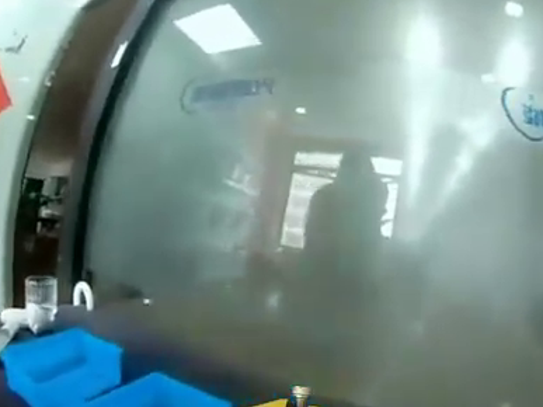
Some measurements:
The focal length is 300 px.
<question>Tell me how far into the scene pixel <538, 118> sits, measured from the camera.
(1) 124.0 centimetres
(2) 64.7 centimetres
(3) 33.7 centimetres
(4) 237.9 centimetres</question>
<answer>(3) 33.7 centimetres</answer>
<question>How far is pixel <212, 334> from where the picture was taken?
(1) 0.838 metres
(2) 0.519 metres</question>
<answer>(2) 0.519 metres</answer>
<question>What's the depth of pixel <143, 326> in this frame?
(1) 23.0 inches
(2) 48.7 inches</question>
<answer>(1) 23.0 inches</answer>
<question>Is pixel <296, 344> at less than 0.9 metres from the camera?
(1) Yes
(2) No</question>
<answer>(1) Yes</answer>
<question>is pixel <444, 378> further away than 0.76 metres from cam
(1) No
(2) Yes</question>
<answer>(1) No</answer>
